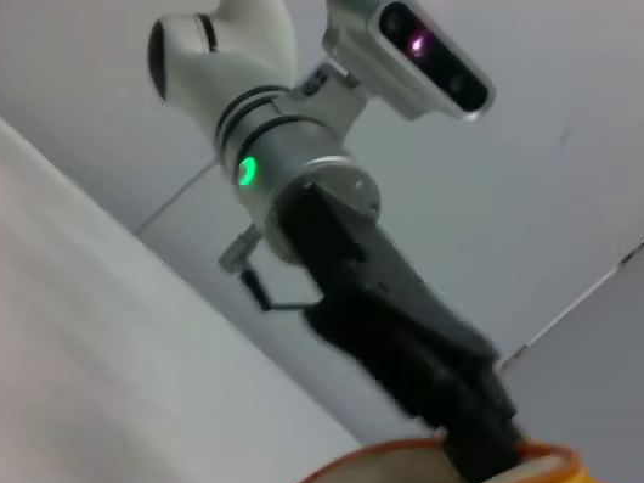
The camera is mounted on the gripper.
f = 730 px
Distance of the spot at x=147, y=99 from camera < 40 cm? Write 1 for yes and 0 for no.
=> 0
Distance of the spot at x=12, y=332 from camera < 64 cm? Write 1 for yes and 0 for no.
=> 1
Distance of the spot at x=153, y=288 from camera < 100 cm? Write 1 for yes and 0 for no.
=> 1
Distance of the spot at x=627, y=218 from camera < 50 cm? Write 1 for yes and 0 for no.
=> 0
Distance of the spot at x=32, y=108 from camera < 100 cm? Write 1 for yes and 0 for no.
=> 1
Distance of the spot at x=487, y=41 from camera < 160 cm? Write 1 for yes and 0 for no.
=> 1
